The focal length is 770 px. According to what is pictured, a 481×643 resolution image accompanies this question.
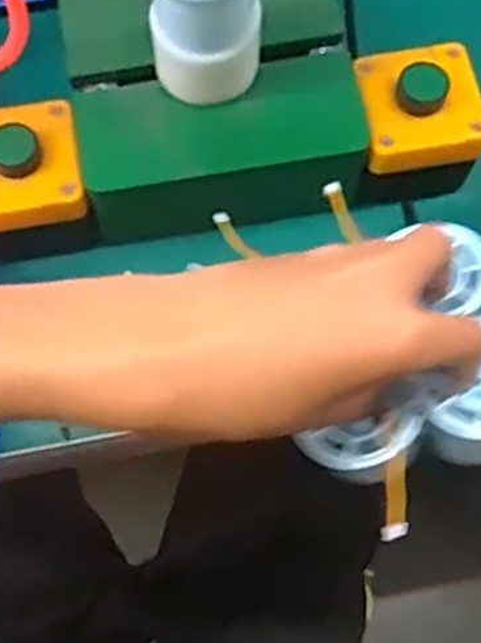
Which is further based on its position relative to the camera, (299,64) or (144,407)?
(299,64)

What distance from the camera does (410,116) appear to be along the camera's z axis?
1.473 ft

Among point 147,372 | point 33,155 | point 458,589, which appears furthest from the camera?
point 458,589

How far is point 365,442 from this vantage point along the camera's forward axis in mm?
331

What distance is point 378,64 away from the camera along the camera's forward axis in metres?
0.464

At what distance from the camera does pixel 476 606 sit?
1.069 metres

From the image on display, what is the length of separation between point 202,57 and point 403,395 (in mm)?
202

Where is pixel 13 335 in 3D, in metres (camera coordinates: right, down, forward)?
(-0.073, 0.005, 0.244)

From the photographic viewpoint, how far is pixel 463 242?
366 mm

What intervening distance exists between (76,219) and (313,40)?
0.171m

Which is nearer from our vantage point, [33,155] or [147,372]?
[147,372]

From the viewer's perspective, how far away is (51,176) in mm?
433

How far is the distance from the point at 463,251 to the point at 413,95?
5.05 inches

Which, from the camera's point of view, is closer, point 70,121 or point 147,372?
point 147,372

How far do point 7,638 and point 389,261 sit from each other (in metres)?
0.409

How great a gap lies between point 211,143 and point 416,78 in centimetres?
12.0

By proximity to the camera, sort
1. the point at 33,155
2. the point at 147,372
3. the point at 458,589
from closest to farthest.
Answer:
the point at 147,372 → the point at 33,155 → the point at 458,589

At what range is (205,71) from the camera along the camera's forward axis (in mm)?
415

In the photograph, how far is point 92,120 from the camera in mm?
446

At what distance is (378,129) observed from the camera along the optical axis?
1.475 feet

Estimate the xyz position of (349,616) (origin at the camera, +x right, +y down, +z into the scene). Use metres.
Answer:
(0.086, 0.234, 0.595)

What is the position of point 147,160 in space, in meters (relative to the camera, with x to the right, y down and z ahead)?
(-0.053, -0.090, 0.442)

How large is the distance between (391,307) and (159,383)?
0.088 m
